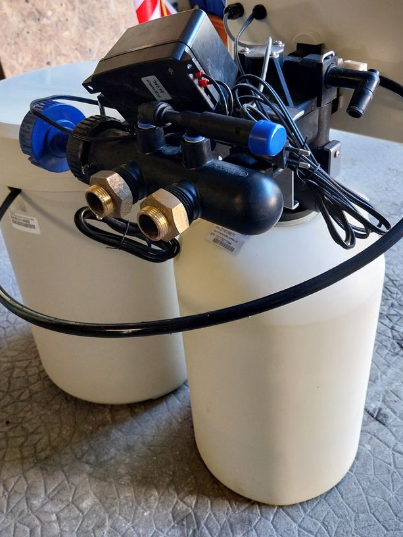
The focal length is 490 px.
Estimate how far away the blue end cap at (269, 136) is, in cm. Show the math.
Endpoints: (248, 139), (286, 138)
True span ≈ 2.9 cm
Span in the image = √((286 − 248)² + (139 − 138)²) = 38 px
Depth = focal length × true span / span in the image = 490 × 2.9 / 38 = 37.4 cm
